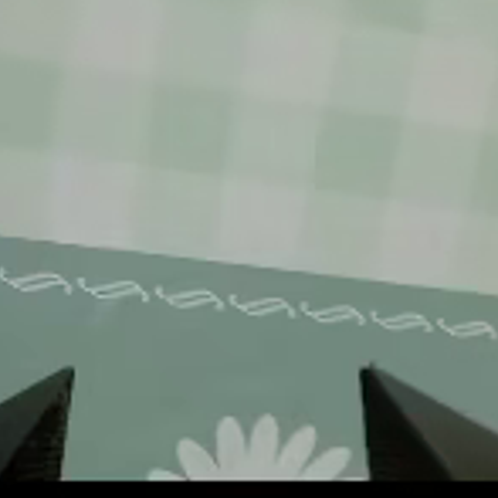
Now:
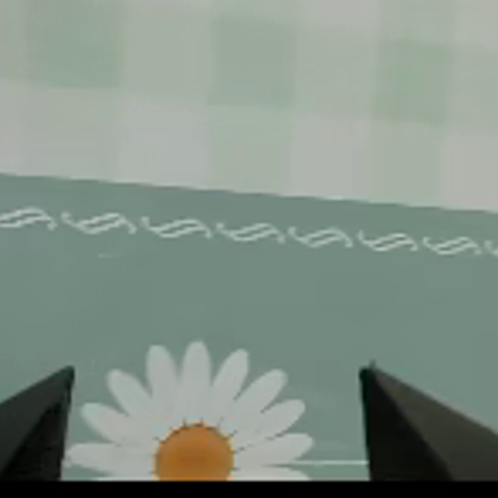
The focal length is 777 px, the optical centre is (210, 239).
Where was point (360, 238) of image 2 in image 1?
[441, 324]
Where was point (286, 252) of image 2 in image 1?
[365, 334]
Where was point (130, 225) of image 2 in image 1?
[218, 301]
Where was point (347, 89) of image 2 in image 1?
[434, 180]
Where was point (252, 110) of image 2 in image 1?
[341, 196]
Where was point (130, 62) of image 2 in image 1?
[228, 148]
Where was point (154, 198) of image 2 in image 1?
[242, 276]
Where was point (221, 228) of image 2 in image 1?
[305, 309]
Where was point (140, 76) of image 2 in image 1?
[236, 161]
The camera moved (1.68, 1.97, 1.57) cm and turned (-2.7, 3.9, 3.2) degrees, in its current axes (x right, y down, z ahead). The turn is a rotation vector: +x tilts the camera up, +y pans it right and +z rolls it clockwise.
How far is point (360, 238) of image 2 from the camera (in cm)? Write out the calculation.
Same point in image 1: (441, 324)
Lens distortion: small
With the camera's turn undone = (441, 324) rotated by (2.7, -3.9, -3.2) degrees = (387, 275)
Shift in y = 275 - 238 = 37 px
Pixels from centre = 275 - 239 = 36 px
Depth = (focal length * move down - pixels from centre * move ahead) / shift = (777 * 1.97 - 36 * 1.57) / 37 = (1530.69 - 56.52) / 37 = 1474.17 / 37 = 39.8 cm
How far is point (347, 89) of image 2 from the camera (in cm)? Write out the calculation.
Same point in image 1: (434, 180)
Lens distortion: small
With the camera's turn undone = (434, 180) rotated by (2.7, -3.9, -3.2) degrees = (374, 134)
Shift in y = 134 - 89 = 45 px
Pixels from centre = 134 - 239 = -105 px
Depth = (focal length * move down - pixels from centre * move ahead) / shift = (777 * 1.97 - (-105) * 1.57) / 45 = (1530.69 - (-164.85)) / 45 = 1695.54 / 45 = 37.7 cm
